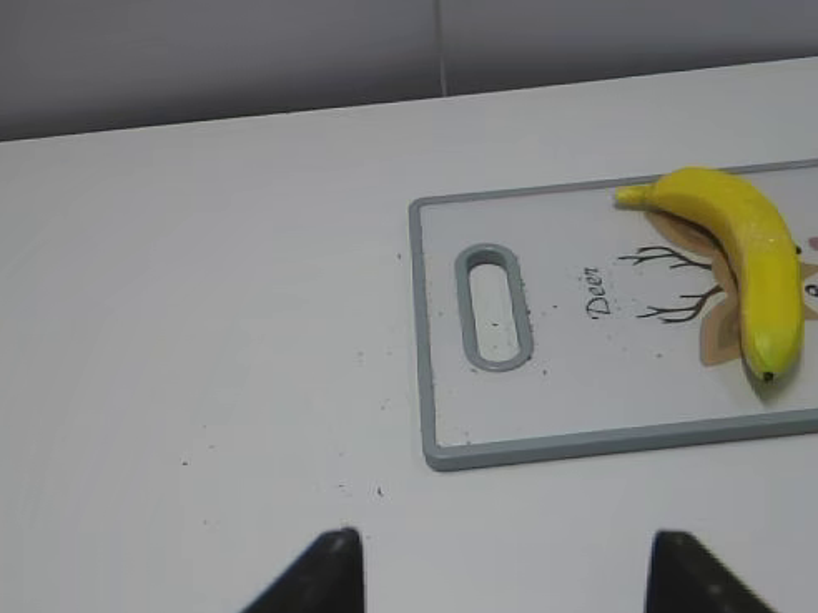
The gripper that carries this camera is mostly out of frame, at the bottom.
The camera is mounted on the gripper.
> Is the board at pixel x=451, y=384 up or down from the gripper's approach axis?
down
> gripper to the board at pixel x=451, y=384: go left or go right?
left
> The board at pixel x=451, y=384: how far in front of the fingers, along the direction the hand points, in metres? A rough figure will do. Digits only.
0.31
